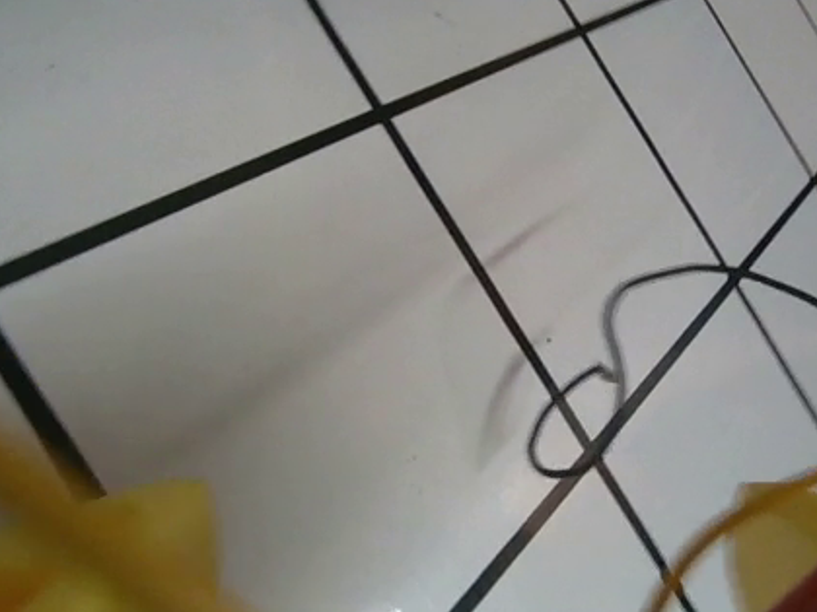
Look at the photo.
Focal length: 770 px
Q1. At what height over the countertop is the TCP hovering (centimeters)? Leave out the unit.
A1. 6

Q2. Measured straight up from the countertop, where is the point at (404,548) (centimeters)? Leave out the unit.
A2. 0

